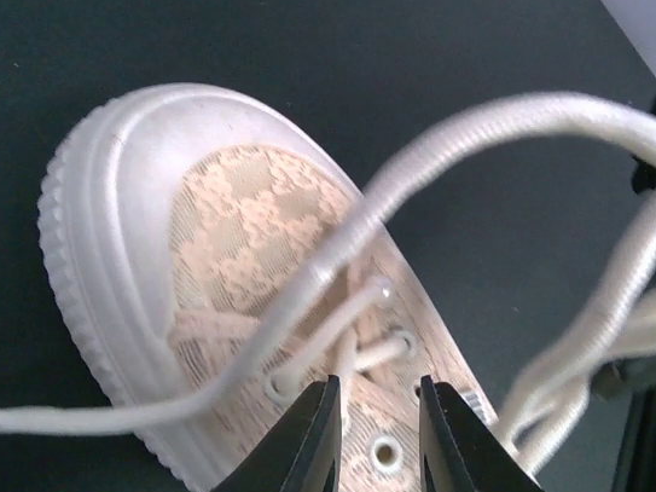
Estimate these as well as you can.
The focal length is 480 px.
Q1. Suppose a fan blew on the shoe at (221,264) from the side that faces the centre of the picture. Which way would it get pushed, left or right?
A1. Left.

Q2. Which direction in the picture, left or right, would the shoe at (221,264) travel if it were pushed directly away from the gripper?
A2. Left.

